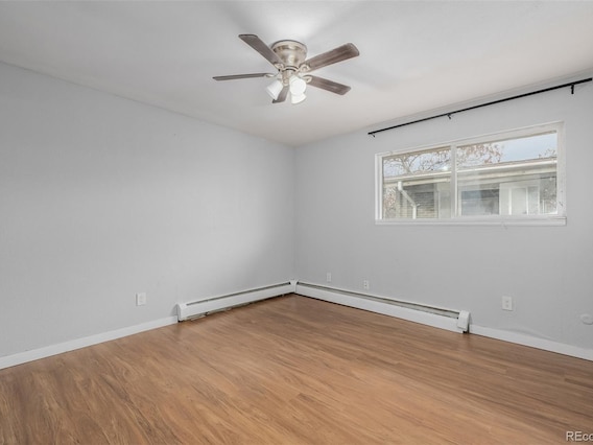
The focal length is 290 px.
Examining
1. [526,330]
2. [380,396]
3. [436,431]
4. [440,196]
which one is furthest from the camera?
[440,196]

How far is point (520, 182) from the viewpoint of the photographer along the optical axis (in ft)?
9.29

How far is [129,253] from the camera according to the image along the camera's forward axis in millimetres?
3060

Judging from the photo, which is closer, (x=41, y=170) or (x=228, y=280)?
(x=41, y=170)

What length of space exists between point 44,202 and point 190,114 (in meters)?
1.73

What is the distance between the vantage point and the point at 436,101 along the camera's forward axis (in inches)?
122

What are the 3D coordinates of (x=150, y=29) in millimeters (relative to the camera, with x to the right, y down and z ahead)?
(-968, -1284, 1948)

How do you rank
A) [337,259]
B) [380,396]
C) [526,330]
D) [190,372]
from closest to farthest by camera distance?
[380,396] < [190,372] < [526,330] < [337,259]

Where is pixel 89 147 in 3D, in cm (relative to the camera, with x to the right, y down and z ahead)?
(-198, -72, 281)

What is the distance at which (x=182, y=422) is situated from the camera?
168 centimetres

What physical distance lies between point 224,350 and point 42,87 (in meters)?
2.81

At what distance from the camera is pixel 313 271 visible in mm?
4657

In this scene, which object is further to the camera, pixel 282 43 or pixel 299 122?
pixel 299 122

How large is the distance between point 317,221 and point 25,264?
3.38m

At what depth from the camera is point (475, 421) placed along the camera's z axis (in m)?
1.65

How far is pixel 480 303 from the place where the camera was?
2.96 m

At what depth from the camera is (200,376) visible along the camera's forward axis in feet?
7.17

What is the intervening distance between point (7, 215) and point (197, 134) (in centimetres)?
199

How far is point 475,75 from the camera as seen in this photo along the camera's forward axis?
8.28ft

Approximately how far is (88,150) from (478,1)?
3311 millimetres

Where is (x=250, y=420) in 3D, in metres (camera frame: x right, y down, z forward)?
(-0.27, 1.15, 1.69)

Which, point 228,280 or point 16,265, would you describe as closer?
point 16,265

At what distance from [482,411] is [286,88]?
261 centimetres
